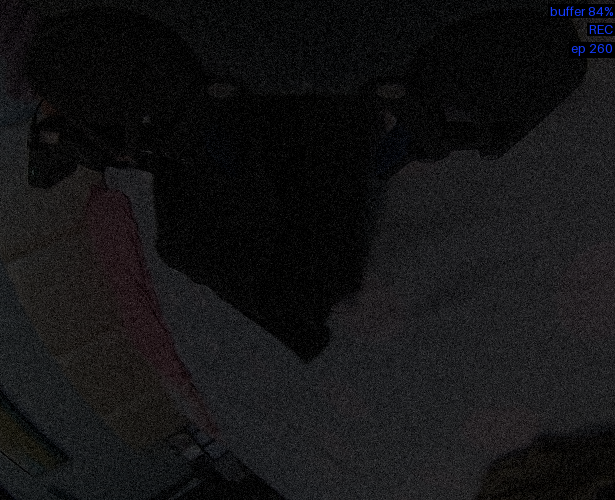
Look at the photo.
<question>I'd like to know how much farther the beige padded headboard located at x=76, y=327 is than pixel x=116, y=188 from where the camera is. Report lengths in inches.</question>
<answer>5.7 inches</answer>
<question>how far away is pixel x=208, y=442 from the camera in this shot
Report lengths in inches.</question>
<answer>56.5 inches</answer>
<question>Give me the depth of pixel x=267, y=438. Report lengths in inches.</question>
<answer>23.7 inches</answer>
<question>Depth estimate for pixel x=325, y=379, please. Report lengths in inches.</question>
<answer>11.9 inches</answer>
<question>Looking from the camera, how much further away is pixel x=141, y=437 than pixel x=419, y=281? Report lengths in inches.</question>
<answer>41.0 inches</answer>
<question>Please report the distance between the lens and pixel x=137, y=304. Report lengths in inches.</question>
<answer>32.6 inches</answer>
